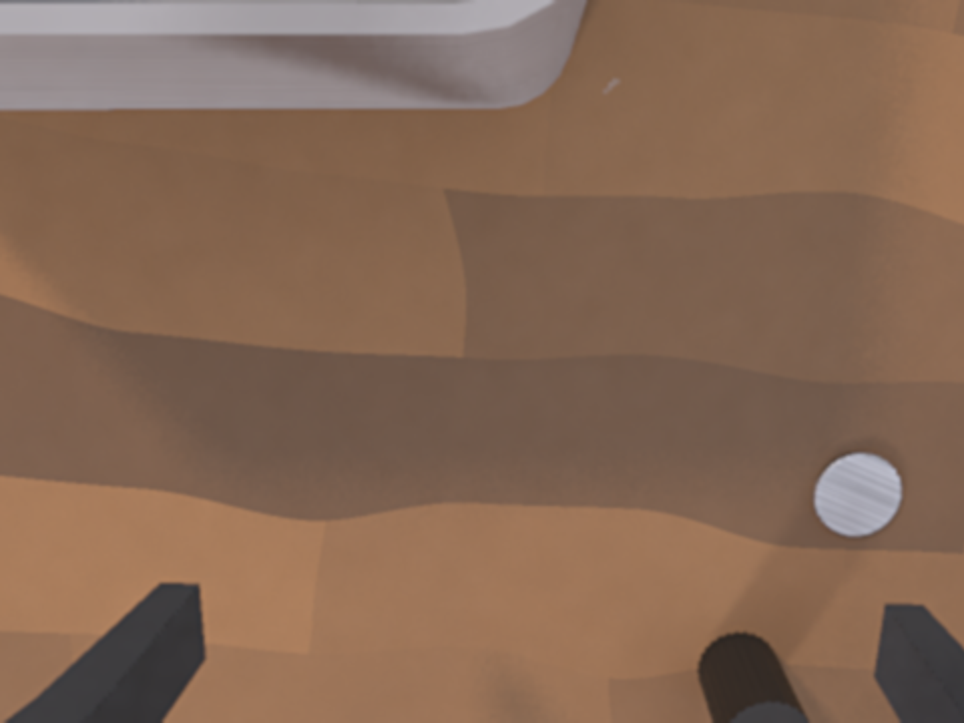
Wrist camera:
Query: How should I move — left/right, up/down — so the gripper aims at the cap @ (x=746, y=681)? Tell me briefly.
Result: 0.038 m right and 0.039 m down in the gripper frame.
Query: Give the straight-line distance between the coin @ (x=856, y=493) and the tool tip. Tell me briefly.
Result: It's 0.086 m.
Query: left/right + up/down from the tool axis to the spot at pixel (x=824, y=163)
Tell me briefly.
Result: Jog 0.052 m right and 0.059 m up.
